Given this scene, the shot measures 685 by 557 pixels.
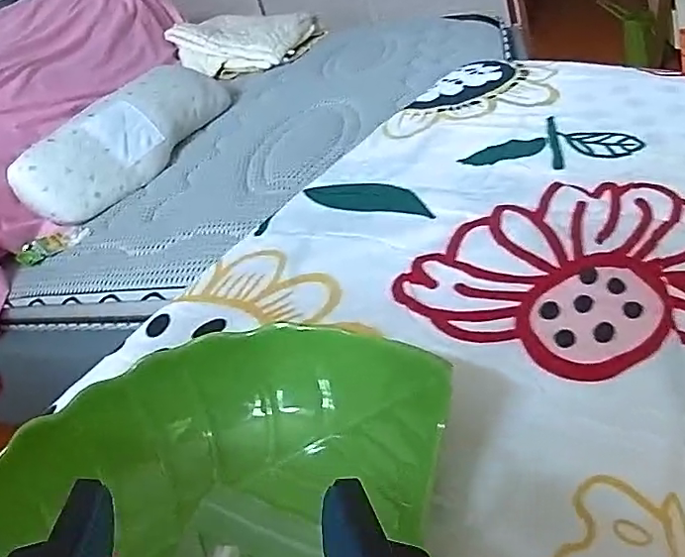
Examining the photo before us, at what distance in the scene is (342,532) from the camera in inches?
4.03

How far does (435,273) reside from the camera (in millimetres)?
320

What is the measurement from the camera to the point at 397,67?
1755 mm

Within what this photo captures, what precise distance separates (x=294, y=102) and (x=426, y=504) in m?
1.58

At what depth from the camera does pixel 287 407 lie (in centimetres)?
23.6

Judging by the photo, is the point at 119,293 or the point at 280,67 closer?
the point at 119,293

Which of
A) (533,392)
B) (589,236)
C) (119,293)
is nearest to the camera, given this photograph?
(533,392)

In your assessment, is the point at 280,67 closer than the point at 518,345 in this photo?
No

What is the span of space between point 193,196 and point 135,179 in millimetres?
202

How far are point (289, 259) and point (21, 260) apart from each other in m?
1.08

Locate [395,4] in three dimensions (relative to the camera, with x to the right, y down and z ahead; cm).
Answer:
(35.6, -156.0, 325.3)

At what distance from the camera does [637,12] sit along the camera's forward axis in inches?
97.46

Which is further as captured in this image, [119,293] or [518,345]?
[119,293]

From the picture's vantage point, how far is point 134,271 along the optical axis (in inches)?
42.92

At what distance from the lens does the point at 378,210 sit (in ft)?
1.25

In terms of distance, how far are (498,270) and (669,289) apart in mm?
91

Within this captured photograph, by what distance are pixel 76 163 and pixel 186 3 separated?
8.702 feet

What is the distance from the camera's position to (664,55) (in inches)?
90.87

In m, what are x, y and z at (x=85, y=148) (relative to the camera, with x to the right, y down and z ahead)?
(-0.587, -0.316, 1.316)

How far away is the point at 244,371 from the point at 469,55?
67.45 inches

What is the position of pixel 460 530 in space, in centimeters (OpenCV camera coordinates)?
(4.4, 8.7, 20.0)

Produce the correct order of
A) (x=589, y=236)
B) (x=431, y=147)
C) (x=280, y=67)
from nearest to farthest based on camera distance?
(x=589, y=236)
(x=431, y=147)
(x=280, y=67)

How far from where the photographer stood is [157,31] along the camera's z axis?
2.10m
